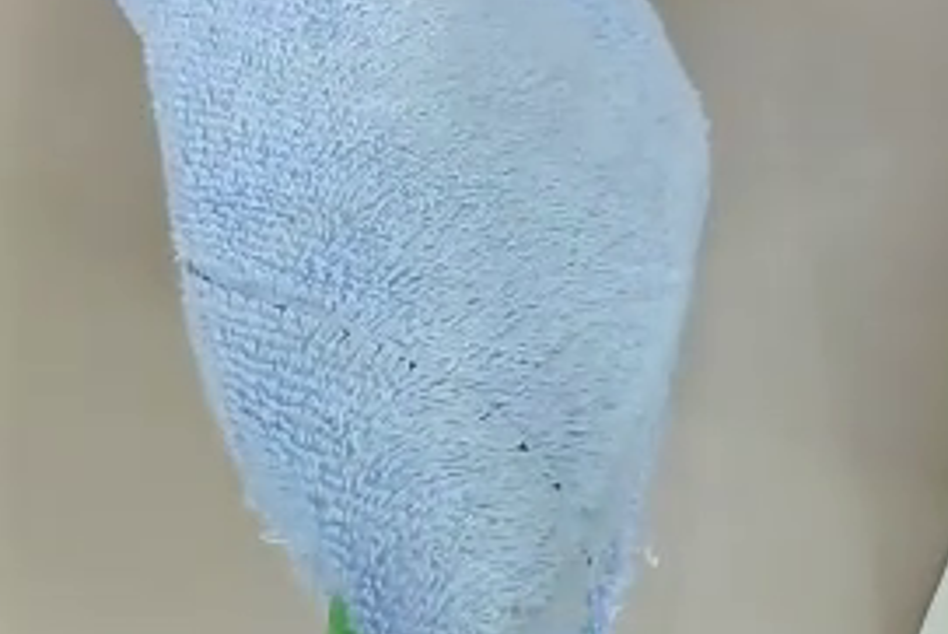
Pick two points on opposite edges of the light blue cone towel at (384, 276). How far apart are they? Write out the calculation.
True size ≈ 7.0 cm
Edges: (194, 334), (704, 181)
Size in pixels = √((704 − 194)² + (334 − 181)²) = 532 px
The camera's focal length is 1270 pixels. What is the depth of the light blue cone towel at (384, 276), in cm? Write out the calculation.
Depth = focal length × true size / size in pixels = 1270 × 7.0 / 532 = 16.7 cm
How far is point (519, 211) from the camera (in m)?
0.155
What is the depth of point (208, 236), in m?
0.157
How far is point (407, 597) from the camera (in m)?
0.133
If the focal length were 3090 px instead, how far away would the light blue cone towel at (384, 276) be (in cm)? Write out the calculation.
Depth = focal length × true size / size in pixels = 3090 × 7.0 / 532 = 40.7 cm
